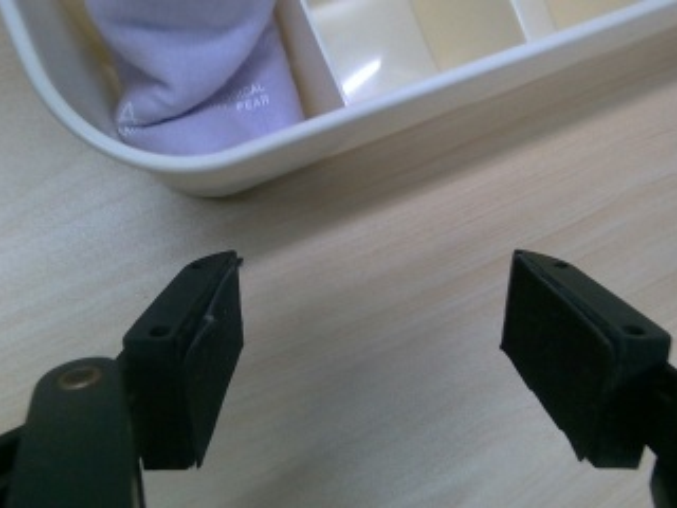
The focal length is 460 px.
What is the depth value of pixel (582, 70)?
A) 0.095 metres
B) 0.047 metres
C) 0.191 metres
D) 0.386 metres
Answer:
C
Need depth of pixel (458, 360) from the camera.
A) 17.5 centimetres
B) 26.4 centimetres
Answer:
A
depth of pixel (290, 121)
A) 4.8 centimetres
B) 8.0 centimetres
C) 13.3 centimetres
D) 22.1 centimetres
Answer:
C
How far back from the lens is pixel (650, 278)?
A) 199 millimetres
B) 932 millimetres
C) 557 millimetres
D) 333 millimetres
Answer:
A
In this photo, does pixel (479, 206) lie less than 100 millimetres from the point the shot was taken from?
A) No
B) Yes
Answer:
A
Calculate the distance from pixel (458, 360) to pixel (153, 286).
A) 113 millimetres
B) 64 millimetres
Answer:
A
